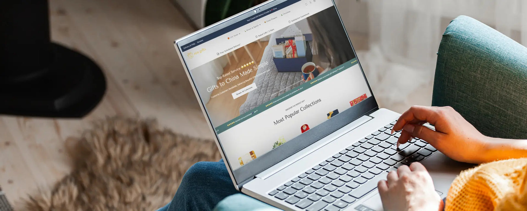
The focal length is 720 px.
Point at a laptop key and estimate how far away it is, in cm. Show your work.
Pixel: (368, 186)
Endpoints: (352, 196), (387, 173)
Apparent size = √((387 − 352)² + (196 − 173)²) = 42 px
True size ≈ 8.3 cm
Distance = focal length × true size ÷ apparent size = 720 × 8.3 ÷ 42 = 142.3 cm
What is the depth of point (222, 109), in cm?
147.3
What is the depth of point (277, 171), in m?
1.51
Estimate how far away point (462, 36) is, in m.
1.64
